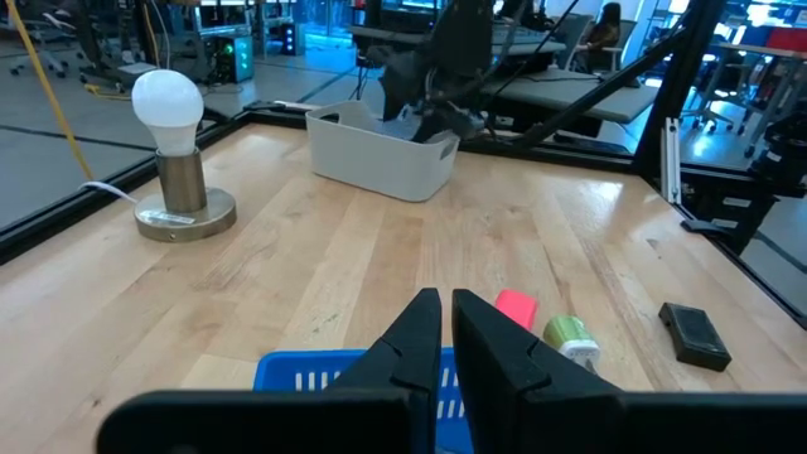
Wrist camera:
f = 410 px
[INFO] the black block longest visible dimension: 6.4 cm
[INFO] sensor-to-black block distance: 33.8 cm
